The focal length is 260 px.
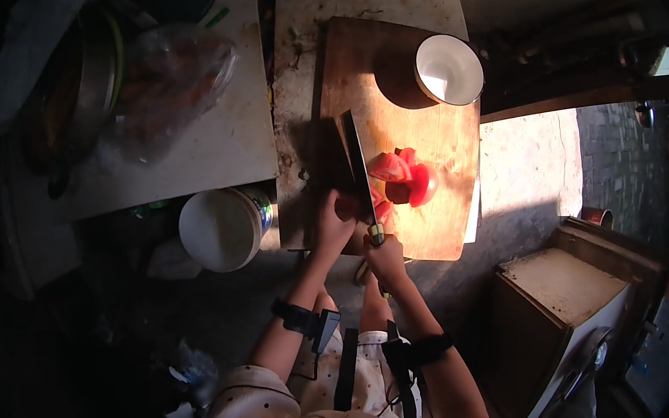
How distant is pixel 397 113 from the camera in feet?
1.531

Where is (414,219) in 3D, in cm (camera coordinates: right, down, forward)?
(16.4, 2.2, 51.7)

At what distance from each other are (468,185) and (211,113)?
54.3 centimetres

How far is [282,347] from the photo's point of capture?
0.319 metres

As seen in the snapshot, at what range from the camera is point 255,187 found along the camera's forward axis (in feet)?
3.625

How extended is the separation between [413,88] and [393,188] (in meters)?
0.206

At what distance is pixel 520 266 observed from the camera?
1.291 metres

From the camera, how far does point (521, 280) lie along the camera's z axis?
3.718ft

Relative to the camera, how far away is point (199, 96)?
1.157 ft

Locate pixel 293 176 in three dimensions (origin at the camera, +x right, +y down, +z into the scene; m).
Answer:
(-0.081, -0.064, 0.500)

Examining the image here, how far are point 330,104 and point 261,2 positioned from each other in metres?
0.294

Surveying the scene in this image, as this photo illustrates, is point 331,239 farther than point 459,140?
No

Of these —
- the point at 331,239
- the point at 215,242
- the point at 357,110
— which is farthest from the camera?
the point at 215,242

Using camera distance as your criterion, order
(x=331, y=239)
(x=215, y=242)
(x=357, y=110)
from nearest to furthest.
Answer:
(x=331, y=239) < (x=357, y=110) < (x=215, y=242)

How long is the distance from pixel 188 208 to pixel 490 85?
1.626m

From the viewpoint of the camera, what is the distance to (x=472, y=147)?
0.490m

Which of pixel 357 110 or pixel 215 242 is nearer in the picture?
pixel 357 110

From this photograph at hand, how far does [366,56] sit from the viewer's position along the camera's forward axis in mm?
435

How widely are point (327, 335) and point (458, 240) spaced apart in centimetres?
35.9

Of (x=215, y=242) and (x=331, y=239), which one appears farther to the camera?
(x=215, y=242)

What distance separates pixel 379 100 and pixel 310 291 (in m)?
0.363

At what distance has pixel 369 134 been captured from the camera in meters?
0.472

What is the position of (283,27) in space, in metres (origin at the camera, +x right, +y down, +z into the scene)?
(-0.100, -0.378, 0.437)
